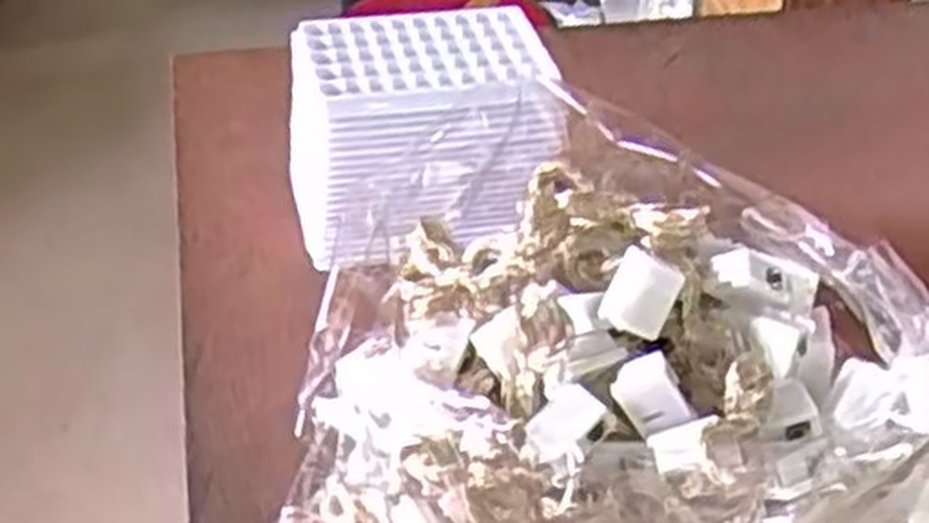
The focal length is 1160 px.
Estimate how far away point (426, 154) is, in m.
0.578
